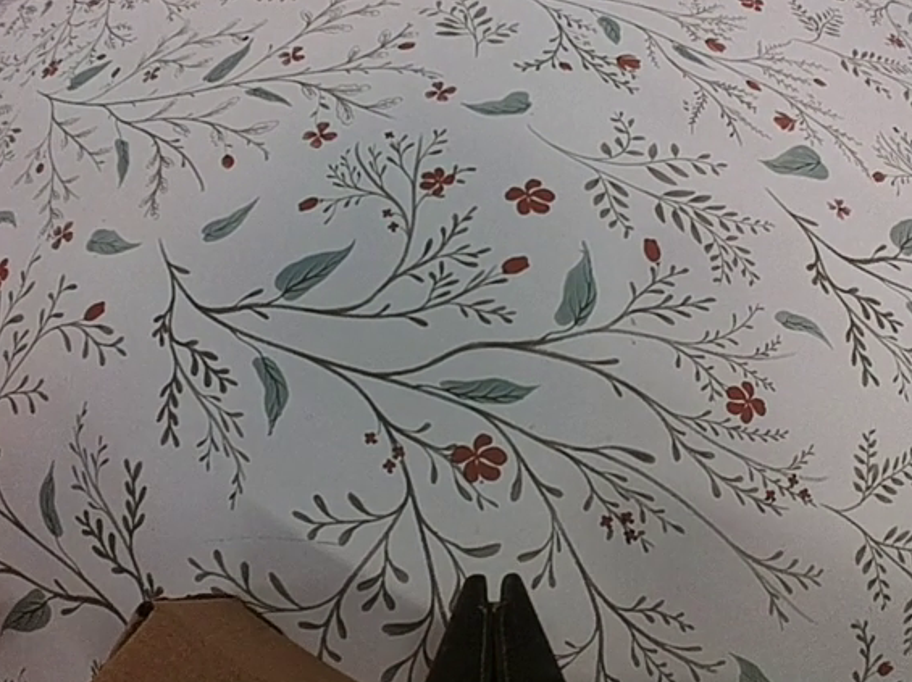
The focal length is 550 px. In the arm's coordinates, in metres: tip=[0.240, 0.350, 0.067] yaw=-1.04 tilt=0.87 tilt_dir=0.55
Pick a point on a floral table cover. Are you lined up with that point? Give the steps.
Floral table cover: at (409, 260)
Where the gripper would land, going straight down: (491, 595)
Offset right in the picture ≈ -0.027 m
Offset up in the picture ≈ 0.105 m
Picture right, in the arm's axes = (cos(yaw), sin(yaw)) = (cos(-1.04), sin(-1.04)) = (0.506, -0.862)
Picture up, in the arm's axes = (-sin(yaw), cos(yaw)) = (0.862, 0.506)
Move = offset right × picture right + offset up × picture up = -0.027 × (0.506, -0.862) + 0.105 × (0.862, 0.506) = (0.077, 0.076) m
New position = tip + move = (0.240, 0.350) + (0.077, 0.076) = (0.317, 0.426) m
Distance to move = √(0.077² + 0.076²) = 0.108 m
Lined up (within 0.02 m)? 0.108 ≥ 0.02, so no
